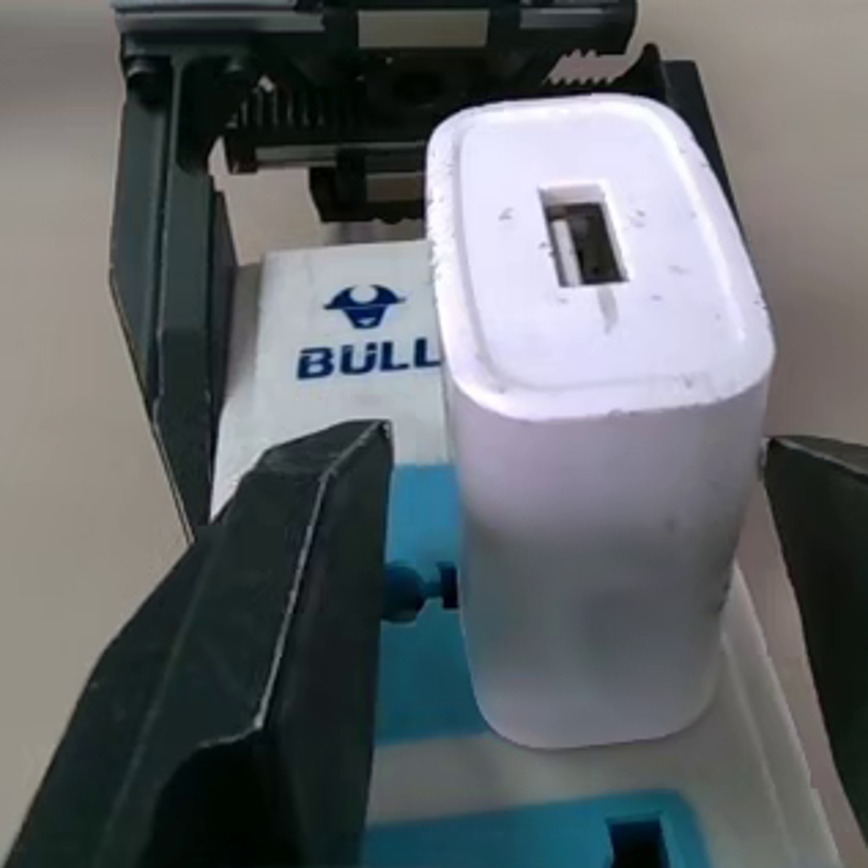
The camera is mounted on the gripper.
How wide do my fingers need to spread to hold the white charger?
Roughly 25mm

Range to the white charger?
Roughly 82mm

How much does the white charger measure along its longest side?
Roughly 63mm

